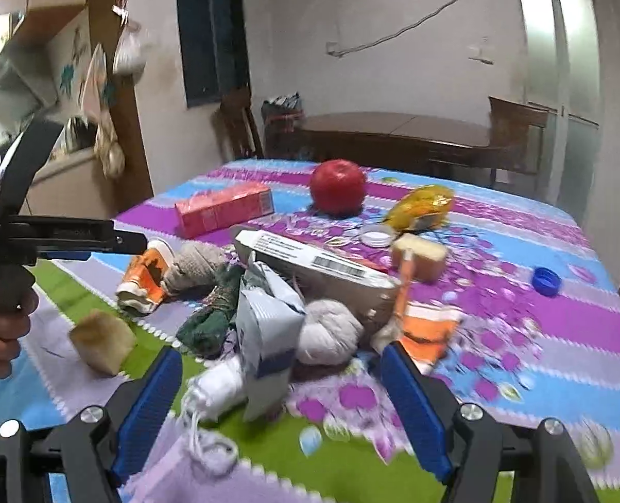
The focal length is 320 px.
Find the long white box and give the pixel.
column 317, row 265
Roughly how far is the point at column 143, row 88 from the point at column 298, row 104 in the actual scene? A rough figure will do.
I'd say 1156 millimeters.
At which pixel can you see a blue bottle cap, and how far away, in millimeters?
column 546, row 280, 272 millimeters
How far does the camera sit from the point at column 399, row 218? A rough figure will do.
It's about 388 millimeters away.
